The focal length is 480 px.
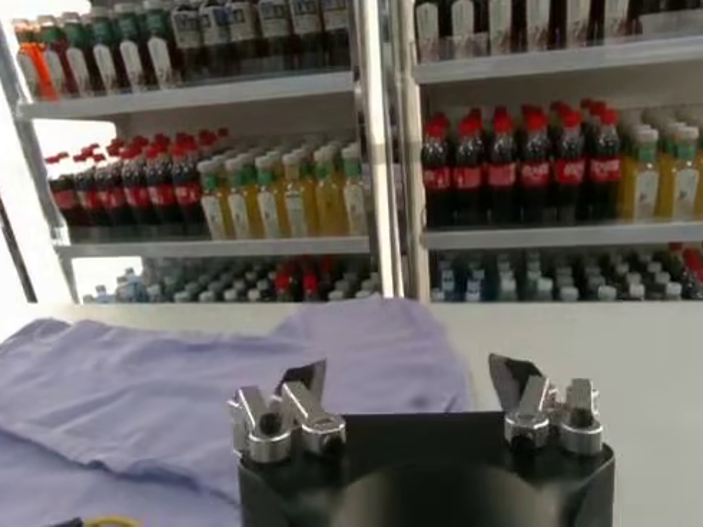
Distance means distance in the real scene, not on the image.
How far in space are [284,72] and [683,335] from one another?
3.150 ft

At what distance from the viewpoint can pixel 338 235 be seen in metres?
1.143

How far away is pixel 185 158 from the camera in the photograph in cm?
120.7

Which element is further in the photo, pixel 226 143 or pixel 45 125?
pixel 45 125

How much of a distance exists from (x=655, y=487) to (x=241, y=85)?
104.9 centimetres

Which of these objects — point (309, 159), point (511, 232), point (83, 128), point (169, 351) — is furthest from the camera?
point (83, 128)

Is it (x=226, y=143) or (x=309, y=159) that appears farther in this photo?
(x=226, y=143)

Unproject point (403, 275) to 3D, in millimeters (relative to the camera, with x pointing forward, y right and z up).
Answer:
(1055, 117, -27)

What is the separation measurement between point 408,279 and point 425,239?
3.93 inches

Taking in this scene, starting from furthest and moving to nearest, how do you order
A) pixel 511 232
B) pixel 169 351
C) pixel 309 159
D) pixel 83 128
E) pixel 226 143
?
pixel 83 128 > pixel 226 143 > pixel 309 159 > pixel 511 232 > pixel 169 351

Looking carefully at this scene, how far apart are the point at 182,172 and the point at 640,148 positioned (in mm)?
1032

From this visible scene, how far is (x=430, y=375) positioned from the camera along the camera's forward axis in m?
0.429

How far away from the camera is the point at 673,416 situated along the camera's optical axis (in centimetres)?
33.6

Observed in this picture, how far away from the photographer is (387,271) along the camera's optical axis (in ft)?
3.317

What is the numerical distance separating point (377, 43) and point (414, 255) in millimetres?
443

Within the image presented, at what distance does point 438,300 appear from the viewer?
1.105m

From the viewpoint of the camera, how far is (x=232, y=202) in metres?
1.180

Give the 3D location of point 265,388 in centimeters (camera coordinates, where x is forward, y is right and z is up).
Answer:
(44.7, -7.8, -11.6)

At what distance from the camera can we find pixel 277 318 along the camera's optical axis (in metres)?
0.585

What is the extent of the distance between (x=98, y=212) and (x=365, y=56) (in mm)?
837

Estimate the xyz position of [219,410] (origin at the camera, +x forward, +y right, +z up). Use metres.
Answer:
(0.426, -0.114, -0.128)

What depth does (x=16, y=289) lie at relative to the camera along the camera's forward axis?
2311 mm

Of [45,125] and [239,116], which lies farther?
[45,125]
